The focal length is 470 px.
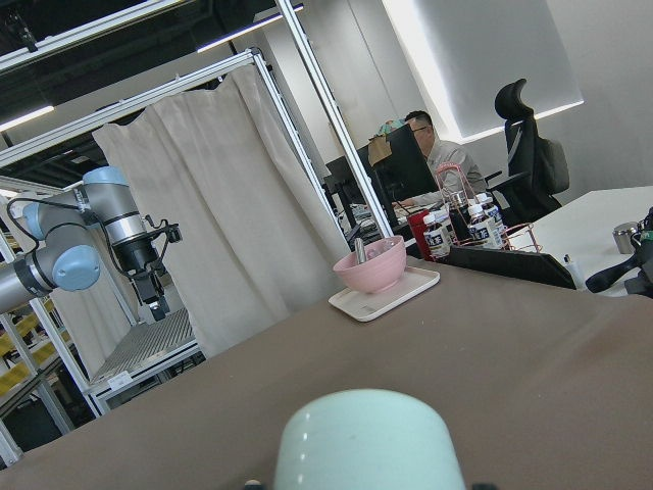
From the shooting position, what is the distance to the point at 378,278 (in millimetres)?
1157

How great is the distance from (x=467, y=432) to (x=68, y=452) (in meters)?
0.996

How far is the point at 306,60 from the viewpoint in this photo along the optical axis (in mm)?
1367

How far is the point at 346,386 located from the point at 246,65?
1.520m

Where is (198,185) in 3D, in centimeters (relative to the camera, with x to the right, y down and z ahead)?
(-51.5, -23.2, 188.0)

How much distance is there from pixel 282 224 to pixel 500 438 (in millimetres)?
1526

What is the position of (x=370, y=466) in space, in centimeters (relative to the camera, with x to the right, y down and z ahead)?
(1.1, 5.6, 11.9)

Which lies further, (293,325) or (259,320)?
(259,320)

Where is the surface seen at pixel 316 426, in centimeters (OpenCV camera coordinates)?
(-0.3, 5.3, 13.7)

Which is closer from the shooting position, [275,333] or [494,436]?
[494,436]

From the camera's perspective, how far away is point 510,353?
655 millimetres

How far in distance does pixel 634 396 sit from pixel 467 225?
27.03 inches

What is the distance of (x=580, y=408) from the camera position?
1.614 feet

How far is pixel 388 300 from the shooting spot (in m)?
1.098

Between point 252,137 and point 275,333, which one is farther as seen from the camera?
point 252,137

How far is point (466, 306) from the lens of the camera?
0.873m

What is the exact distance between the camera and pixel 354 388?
0.765 meters

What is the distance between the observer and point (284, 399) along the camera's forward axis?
847 millimetres

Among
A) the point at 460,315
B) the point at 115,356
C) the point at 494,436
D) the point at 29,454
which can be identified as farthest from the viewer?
the point at 115,356

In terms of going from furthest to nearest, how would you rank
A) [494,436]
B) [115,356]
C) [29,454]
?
[115,356] > [29,454] > [494,436]

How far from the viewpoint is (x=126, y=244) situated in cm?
94.7

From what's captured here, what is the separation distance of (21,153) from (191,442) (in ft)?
4.783

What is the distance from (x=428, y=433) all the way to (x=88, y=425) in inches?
54.18
